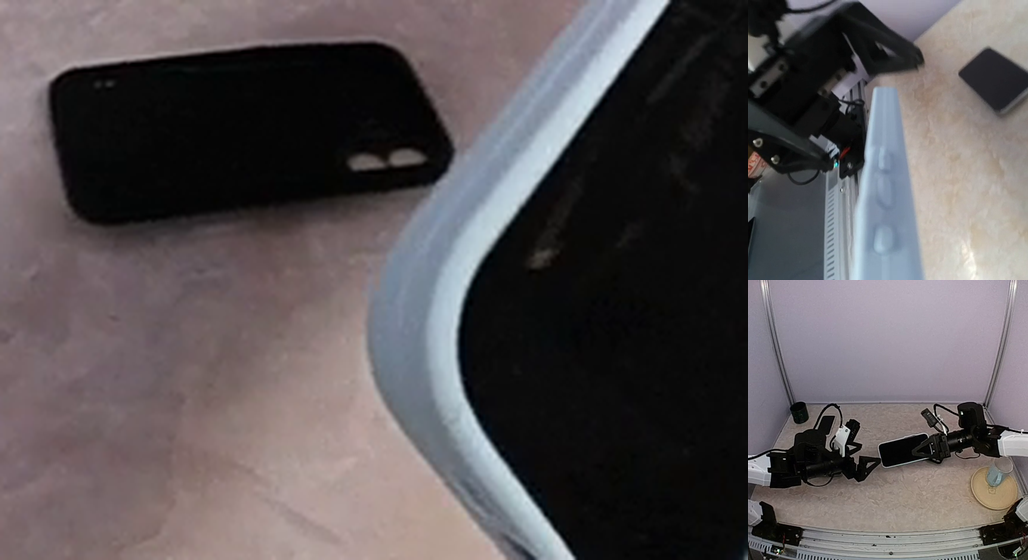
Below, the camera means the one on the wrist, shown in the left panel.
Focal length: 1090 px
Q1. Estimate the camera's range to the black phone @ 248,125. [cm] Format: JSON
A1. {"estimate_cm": 42.6}

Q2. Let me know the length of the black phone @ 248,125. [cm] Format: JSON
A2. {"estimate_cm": 15.2}

